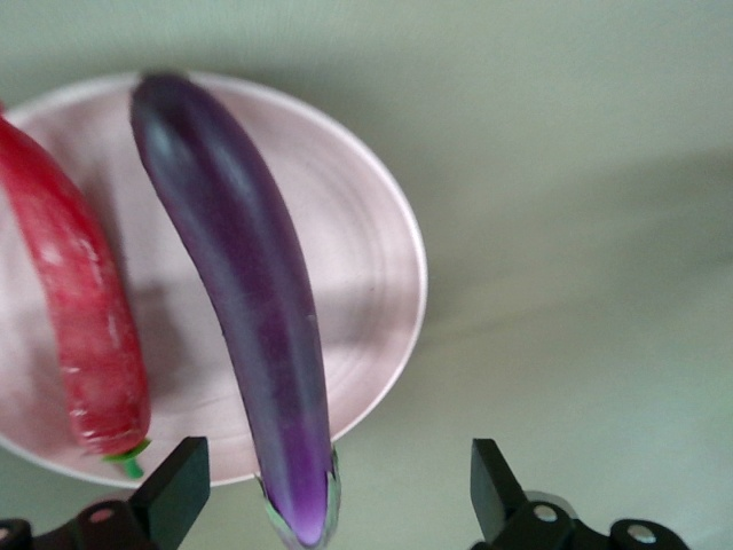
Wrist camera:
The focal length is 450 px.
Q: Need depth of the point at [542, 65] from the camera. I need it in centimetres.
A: around 21.5cm
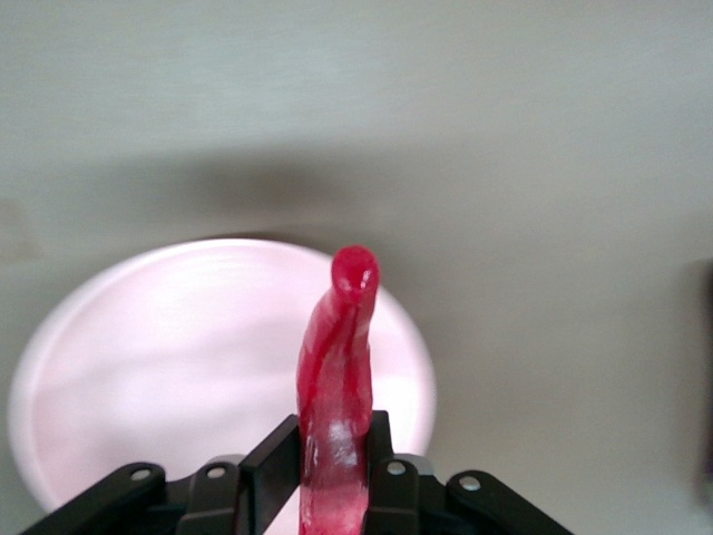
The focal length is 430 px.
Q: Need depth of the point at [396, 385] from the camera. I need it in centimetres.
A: around 24.6cm
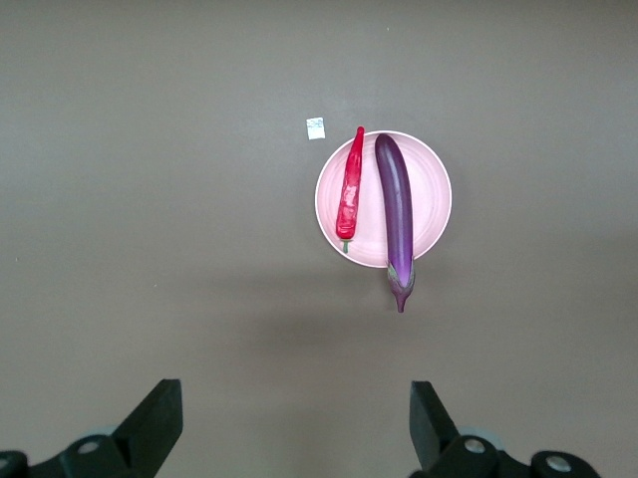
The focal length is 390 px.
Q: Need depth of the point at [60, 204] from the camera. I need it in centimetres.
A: around 59.9cm
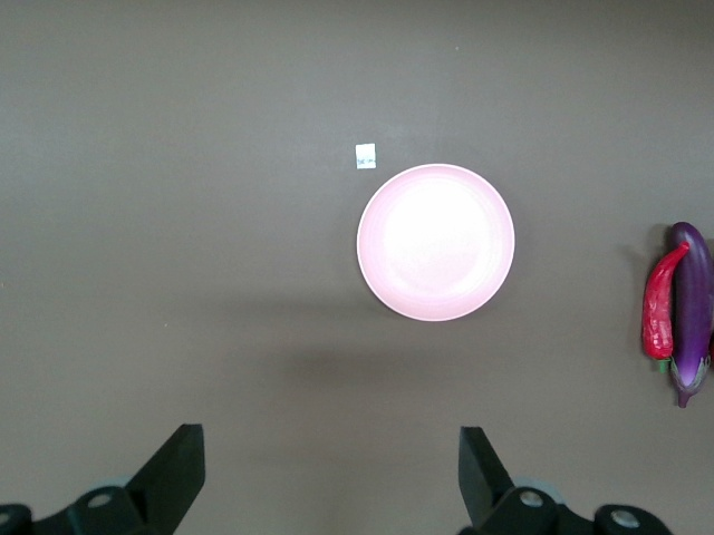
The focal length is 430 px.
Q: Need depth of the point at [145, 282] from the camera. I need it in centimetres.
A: around 57.8cm
